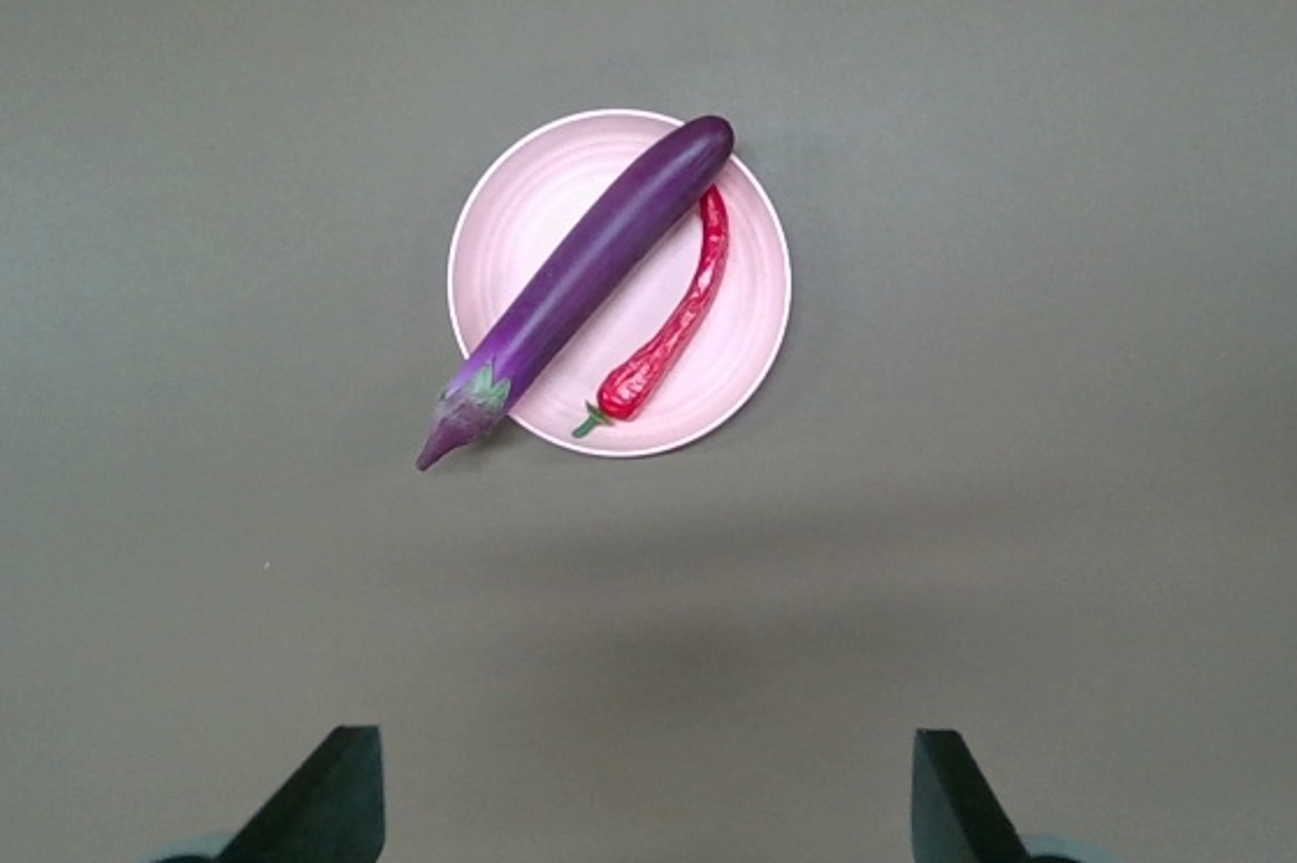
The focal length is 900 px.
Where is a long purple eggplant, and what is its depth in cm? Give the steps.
Position in the image: (597, 272)
Endpoints: (418, 458), (720, 118)
Size in pixels = √((720 - 418)² + (458 - 118)²) = 455 px
Actual size ≈ 24.8 cm
Distance = focal length · actual size / size in pixels = 900 · 24.8 / 455 = 49.1 cm
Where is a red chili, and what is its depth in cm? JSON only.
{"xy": [674, 321], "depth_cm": 51.7}
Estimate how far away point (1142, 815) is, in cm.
55.9
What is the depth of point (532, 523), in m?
0.552
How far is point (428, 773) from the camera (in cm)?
57.0
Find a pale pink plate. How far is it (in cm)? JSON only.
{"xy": [541, 216], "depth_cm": 52.9}
